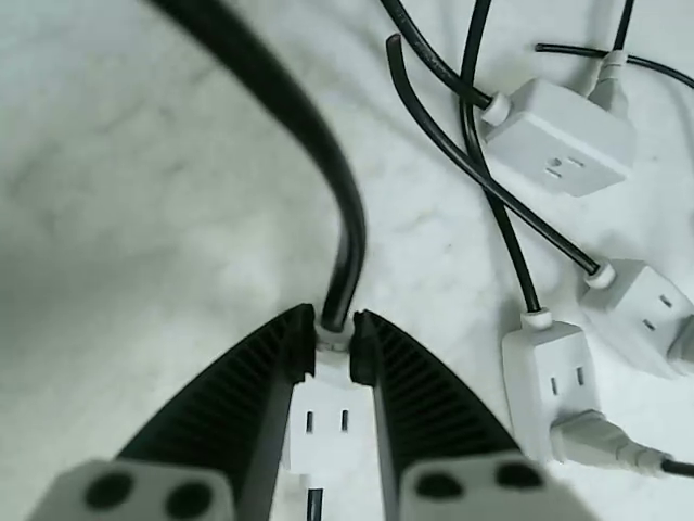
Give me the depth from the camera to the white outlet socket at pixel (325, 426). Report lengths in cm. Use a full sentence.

The z-distance from the camera to the white outlet socket at pixel (325, 426) is 17.4 cm.

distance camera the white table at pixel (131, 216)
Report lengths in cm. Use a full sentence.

The z-distance from the camera to the white table at pixel (131, 216) is 15.7 cm.

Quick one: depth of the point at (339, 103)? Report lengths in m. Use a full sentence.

In this image, the depth of the point at (339, 103) is roughly 0.174 m.

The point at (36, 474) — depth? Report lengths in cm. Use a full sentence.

Looking through the camera, the point at (36, 474) is about 15.2 cm away.

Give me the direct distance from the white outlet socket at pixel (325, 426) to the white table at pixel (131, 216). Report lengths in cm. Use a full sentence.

The straight-line distance between the white outlet socket at pixel (325, 426) and the white table at pixel (131, 216) is 9.7 cm.

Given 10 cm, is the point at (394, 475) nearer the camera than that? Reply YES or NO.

YES.

